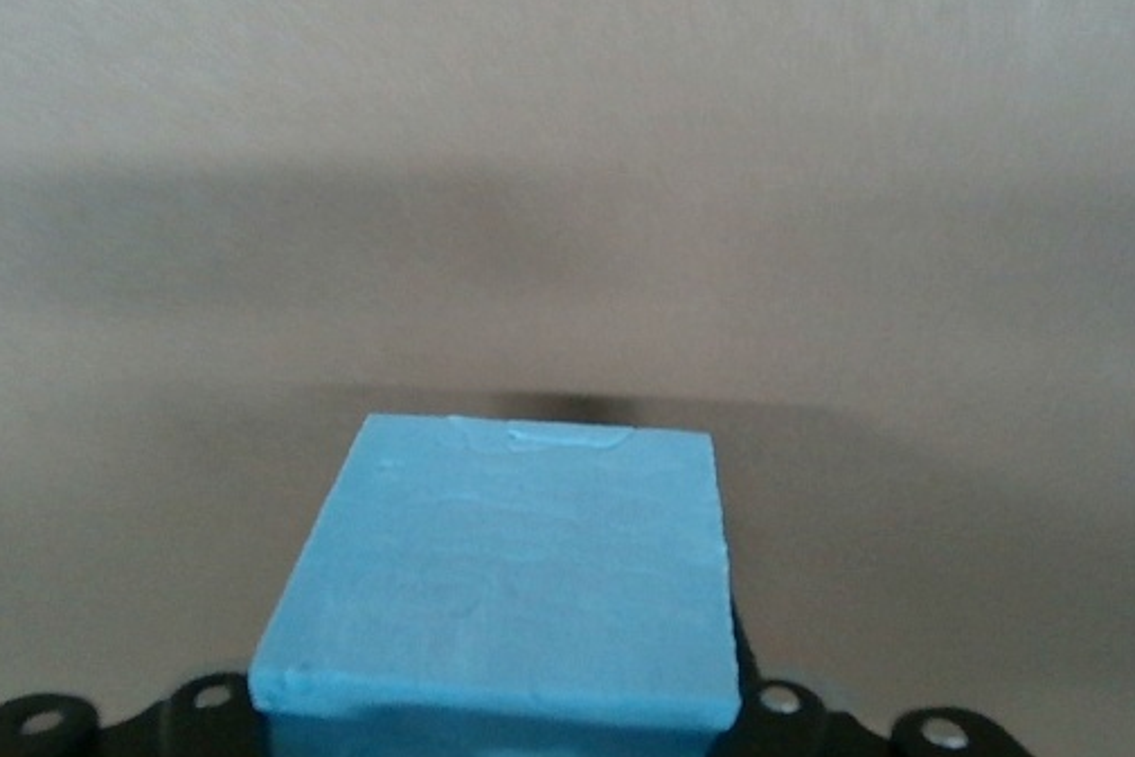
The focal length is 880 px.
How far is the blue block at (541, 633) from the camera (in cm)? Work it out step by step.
Actual size ≈ 6.3 cm
Edge pixels: (266, 633), (730, 633)
Size in pixels = 730 − 266 = 464 px
Distance = focal length × actual size / size in pixels = 880 × 6.3 / 464 = 11.9 cm
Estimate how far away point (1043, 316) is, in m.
0.17
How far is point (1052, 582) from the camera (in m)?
0.19
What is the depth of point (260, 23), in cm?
16.7
